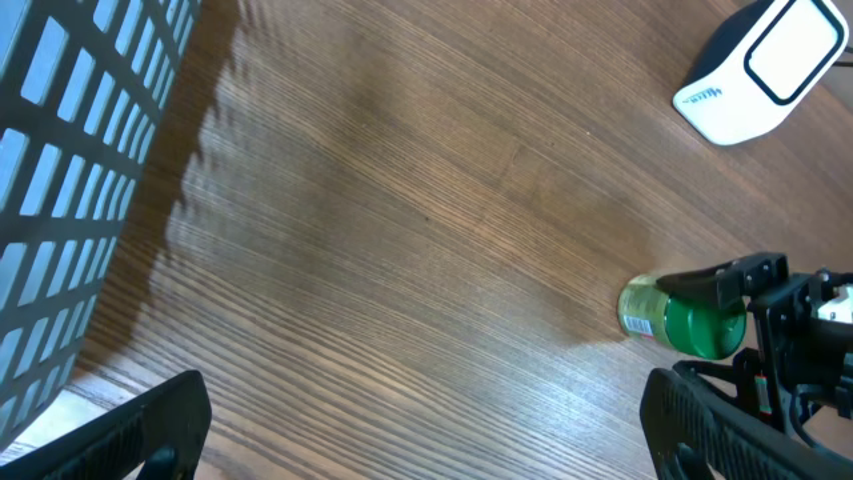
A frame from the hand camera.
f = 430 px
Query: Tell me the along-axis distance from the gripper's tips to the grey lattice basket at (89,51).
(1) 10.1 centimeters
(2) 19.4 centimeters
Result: (1)
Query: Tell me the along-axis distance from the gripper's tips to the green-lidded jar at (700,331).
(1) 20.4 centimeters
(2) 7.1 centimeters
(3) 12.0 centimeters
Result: (1)
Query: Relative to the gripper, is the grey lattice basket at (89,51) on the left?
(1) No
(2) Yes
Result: (2)
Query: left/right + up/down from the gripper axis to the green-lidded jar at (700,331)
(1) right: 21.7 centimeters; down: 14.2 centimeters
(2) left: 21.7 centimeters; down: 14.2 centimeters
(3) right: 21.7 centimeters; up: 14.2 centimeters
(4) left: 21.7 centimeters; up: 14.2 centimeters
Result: (1)
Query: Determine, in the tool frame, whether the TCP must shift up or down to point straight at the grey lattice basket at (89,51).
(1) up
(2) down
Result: (1)
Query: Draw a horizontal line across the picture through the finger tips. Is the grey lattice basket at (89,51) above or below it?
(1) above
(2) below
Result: (1)
